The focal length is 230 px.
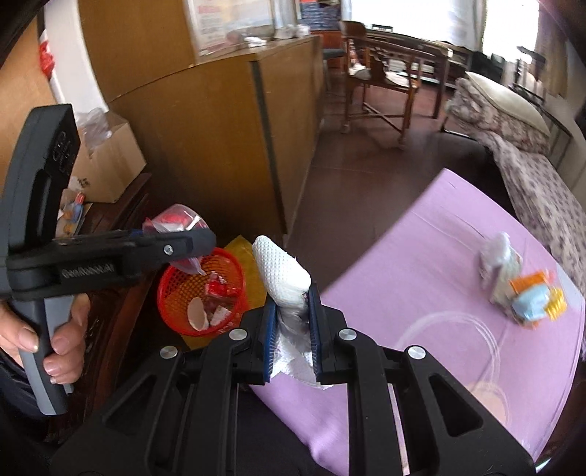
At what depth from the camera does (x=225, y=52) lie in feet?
1.361

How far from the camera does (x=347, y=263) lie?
2.729 feet

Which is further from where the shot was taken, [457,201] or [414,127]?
[414,127]

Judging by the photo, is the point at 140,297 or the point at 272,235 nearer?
the point at 140,297

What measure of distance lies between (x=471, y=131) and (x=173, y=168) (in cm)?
157.8

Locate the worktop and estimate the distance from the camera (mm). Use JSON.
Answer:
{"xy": [440, 275], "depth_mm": 243}

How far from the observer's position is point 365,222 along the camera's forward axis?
0.944 metres

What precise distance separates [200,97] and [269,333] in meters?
0.552

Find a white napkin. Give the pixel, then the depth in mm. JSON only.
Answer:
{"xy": [282, 275], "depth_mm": 108}

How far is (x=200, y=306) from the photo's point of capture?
0.511 m

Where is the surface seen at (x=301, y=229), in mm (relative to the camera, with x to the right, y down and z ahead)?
(35, -21, 957)

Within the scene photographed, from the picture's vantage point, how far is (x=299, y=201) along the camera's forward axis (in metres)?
1.017

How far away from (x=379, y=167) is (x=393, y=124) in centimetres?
40.8

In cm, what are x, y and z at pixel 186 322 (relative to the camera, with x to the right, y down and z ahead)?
(-26.3, 21.5, 47.8)

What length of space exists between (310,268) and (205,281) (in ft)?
1.335

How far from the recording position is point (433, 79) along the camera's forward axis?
2216mm

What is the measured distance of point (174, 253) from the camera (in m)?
0.115

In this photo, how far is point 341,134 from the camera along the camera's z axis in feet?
4.657

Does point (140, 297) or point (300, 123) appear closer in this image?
point (140, 297)

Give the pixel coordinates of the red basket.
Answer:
(201, 293)
